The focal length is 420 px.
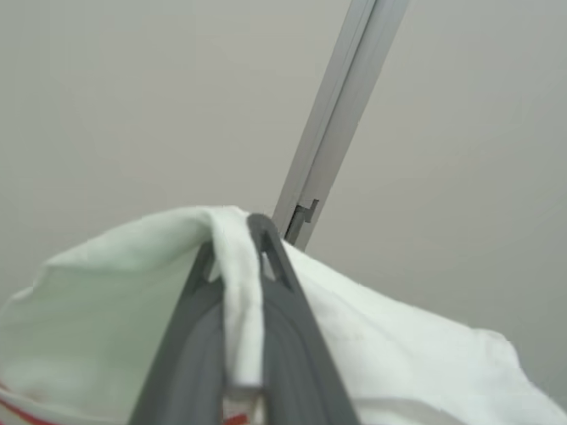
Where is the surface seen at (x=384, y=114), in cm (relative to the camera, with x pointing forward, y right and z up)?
(54.0, 12.9, 12.4)

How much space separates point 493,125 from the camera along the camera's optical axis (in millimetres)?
600

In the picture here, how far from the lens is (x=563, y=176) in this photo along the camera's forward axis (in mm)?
687

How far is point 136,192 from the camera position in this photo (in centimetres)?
47.5

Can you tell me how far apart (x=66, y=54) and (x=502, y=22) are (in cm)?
51.7

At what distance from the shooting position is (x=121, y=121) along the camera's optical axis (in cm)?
43.5

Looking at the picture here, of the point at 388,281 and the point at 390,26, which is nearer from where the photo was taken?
the point at 390,26

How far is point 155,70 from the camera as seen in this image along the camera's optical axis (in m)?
0.425

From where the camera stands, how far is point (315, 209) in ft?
1.880

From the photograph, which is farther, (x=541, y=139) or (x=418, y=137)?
(x=541, y=139)

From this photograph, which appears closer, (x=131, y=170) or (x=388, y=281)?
(x=131, y=170)

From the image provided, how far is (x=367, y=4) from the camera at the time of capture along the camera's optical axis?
0.476 m

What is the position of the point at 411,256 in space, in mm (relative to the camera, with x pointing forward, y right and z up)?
(660, 195, -68)

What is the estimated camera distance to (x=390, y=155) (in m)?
0.569

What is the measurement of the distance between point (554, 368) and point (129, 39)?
103.8cm

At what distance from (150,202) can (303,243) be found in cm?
21.9

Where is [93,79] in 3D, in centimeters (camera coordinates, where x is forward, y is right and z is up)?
(40.9, -19.4, 13.6)

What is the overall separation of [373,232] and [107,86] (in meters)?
0.403

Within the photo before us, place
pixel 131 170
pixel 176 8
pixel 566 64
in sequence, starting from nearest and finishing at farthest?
1. pixel 176 8
2. pixel 131 170
3. pixel 566 64

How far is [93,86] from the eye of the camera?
41.2cm

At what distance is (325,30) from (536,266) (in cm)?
57.7

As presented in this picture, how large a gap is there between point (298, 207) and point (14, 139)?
0.347 m

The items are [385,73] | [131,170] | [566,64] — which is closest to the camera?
[131,170]
